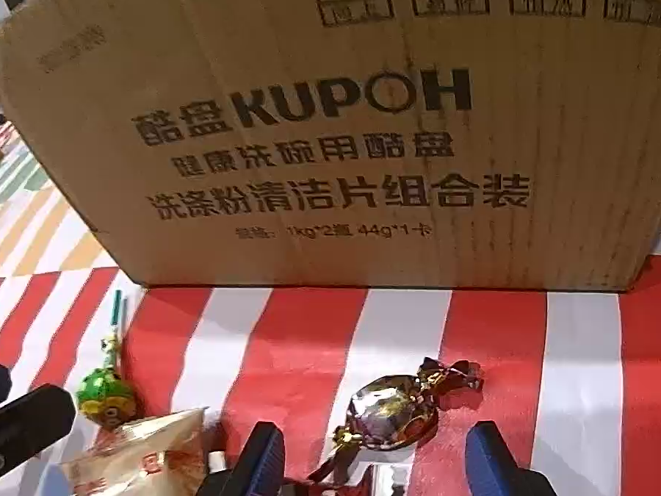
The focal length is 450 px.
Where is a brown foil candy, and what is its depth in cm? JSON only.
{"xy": [390, 412], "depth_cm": 13.6}
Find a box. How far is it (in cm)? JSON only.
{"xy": [398, 60], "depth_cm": 9.7}
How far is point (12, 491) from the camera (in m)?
0.16
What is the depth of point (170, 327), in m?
0.20
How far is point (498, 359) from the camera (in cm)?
15.6
